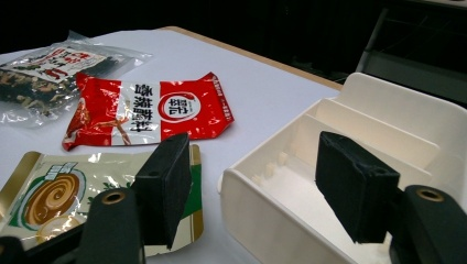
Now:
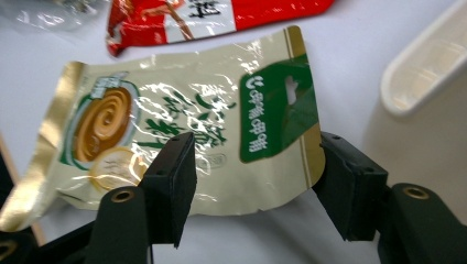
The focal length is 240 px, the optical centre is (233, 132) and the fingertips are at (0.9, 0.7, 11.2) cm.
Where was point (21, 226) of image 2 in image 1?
out of view
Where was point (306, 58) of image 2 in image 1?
[200, 166]
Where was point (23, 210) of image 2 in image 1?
out of view
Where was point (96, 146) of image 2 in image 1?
[46, 214]
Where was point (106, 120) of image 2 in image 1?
[56, 196]
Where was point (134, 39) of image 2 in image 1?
[85, 140]
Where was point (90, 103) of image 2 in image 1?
[43, 183]
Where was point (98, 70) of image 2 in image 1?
[53, 160]
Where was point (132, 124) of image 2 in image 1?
[76, 200]
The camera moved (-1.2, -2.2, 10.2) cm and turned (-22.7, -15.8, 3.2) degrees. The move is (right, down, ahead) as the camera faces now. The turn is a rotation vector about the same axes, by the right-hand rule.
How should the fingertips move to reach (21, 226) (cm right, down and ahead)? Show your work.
Same point in image 1: out of view, so can't triangulate
Estimated depth ≈ 12.6 cm
Right of the camera = (x - centre x) * depth / focal length = (21 - 233) * 12.6 / 240 = -11.1 cm
Down from the camera = (y - centre y) * depth / focal length = (226 - 132) * 12.6 / 240 = 4.9 cm
Offset = (right, down, depth) - fingertips = (-11.1, 4.9, 12.6) - (0.9, 0.7, 11.2) = (-12.0, 4.2, 1.4) cm
If I closed now, would that point be between the fingertips? no
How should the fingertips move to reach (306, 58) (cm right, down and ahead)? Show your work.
Same point in image 1: (200, 166)
Lens distortion: small
Without the rotation = (200, 166) rotated by (22.7, 15.8, -3.2) degrees = (267, 69)
Shift in x = 267 - 306 = -39 px
Pixels from centre = 267 - 233 = 34 px
Depth = (focal length * move right - pixels from centre * move ahead) / shift = (240 * (-1.2) - 34 * 10.2) / (-39) = (-288 - 346.8) / (-39) = -634.8 / (-39) = 16.3 cm
Right of the camera = (x - centre x) * depth / focal length = (306 - 233) * 16.3 / 240 = 5.0 cm
Down from the camera = (y - centre y) * depth / focal length = (58 - 132) * 16.3 / 240 = -5.0 cm
Offset = (right, down, depth) - fingertips = (5.0, -5.0, 16.3) - (0.9, 0.7, 11.2) = (4.1, -5.7, 5.1) cm
If I closed now, would that point be between the fingertips? no
